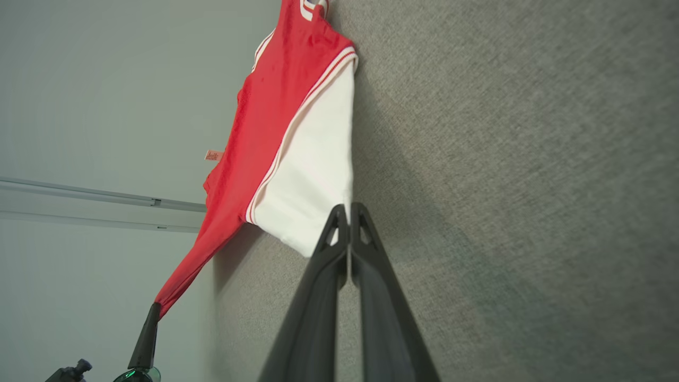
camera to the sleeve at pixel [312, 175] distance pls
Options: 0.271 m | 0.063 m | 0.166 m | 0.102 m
0.166 m

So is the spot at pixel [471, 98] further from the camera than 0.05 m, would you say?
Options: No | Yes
Yes

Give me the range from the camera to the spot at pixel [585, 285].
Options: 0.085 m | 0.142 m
0.085 m

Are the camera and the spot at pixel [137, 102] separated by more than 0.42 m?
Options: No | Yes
Yes

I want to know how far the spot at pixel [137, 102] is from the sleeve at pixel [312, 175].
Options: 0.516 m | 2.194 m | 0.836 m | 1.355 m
0.836 m

